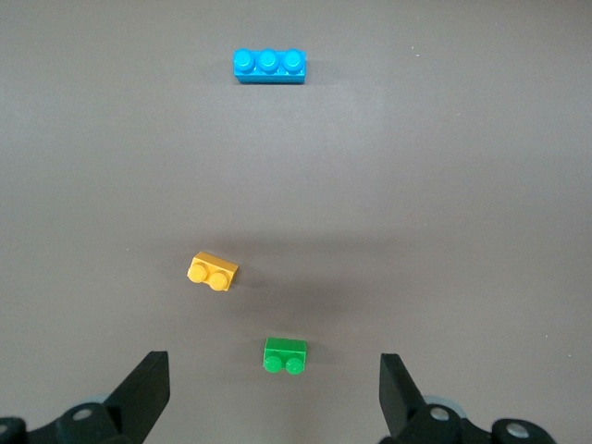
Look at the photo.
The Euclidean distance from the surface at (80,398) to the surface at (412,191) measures 62.8cm.
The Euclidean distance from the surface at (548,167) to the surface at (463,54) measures 21.0cm.
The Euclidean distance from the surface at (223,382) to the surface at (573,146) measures 64.9cm.
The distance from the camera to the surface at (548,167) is 52.7cm.
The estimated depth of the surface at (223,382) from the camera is 58.5cm.
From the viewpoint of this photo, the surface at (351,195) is 53.3cm away.
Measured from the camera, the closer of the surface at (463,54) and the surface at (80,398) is the surface at (463,54).
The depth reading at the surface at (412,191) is 53.2cm.
